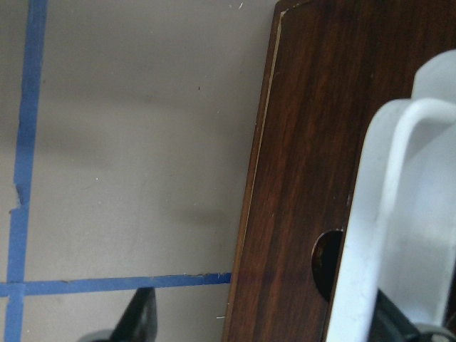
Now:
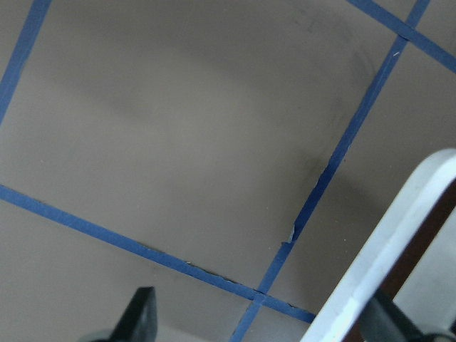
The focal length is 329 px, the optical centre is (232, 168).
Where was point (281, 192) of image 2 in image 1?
out of view
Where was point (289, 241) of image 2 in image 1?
[18, 206]
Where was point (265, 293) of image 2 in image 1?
[21, 280]
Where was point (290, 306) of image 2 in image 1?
[64, 281]
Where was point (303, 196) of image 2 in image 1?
[9, 144]
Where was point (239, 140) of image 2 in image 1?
out of view
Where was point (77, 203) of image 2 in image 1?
out of view
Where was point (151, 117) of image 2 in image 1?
out of view
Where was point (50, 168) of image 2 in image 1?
out of view
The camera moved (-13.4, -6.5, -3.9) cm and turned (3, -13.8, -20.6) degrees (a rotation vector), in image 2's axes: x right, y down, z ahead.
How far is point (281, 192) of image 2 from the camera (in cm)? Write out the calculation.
Match in image 1: out of view, so can't triangulate
Estimated depth ≈ 26.7 cm
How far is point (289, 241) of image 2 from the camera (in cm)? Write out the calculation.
Match in image 1: (18, 206)
Lens distortion: small
Without the rotation = (18, 206) rotated by (-3, 13.8, 20.6) degrees = (113, 162)
Disparity in x = 113 - 289 = -176 px
Pixels from centre = 113 - 232 = -119 px
Depth = (focal length * move right - pixels from centre * move ahead) / disparity = (329 * (-13.4) - (-119) * (-3.9)) / (-176) = (-4408.6 - 464.1) / (-176) = -4872.7 / (-176) = 27.7 cm
